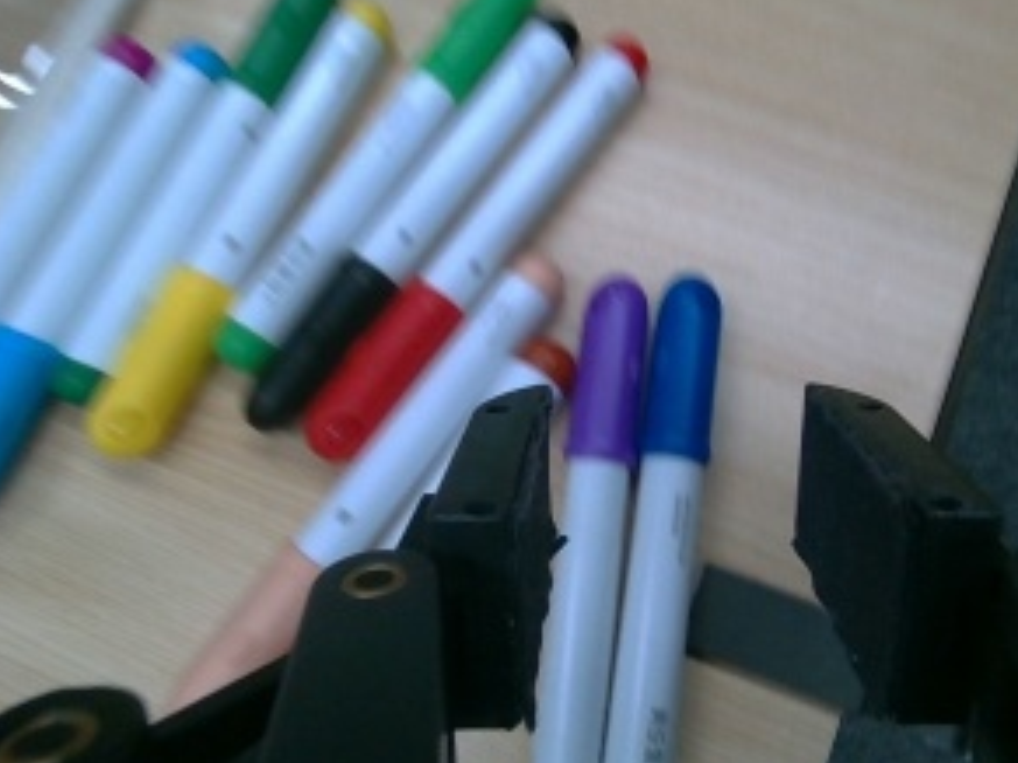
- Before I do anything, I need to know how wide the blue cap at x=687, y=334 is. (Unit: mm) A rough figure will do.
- 15mm
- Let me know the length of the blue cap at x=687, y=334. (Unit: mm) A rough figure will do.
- 45mm
